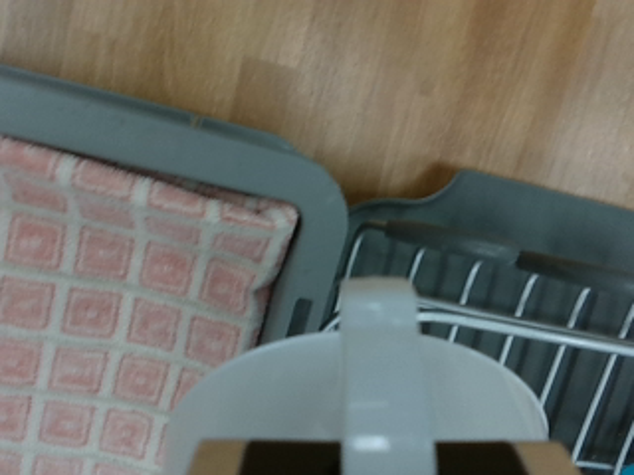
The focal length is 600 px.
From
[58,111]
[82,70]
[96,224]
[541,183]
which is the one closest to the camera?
[58,111]

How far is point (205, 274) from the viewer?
21.7 cm

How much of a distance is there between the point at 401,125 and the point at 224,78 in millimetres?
95

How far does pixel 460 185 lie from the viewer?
1.033 feet

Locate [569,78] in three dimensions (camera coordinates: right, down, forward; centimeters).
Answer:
(13.3, -8.7, 33.5)

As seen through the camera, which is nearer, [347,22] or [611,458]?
[347,22]

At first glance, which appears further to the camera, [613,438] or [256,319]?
[613,438]

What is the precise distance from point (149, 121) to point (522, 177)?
8.91 inches

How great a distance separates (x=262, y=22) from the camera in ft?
0.983

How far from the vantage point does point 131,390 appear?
22.8 centimetres

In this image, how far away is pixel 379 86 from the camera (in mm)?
317

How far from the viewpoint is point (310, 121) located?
1.032 feet

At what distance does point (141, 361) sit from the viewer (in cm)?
22.6

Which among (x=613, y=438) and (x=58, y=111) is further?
(x=613, y=438)

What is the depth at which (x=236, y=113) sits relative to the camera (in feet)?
1.008

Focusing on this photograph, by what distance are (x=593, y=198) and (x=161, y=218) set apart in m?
0.262

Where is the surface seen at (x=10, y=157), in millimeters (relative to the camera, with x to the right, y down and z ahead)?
(-95, -24, 184)

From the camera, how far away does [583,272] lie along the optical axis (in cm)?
21.3

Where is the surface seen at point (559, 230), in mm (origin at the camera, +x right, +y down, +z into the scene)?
(126, -3, 332)

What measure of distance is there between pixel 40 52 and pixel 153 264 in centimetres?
13.9

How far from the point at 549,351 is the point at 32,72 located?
11.96 inches

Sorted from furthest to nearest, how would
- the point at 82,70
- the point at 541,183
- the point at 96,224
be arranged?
the point at 541,183, the point at 82,70, the point at 96,224

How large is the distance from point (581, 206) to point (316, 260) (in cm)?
19.0
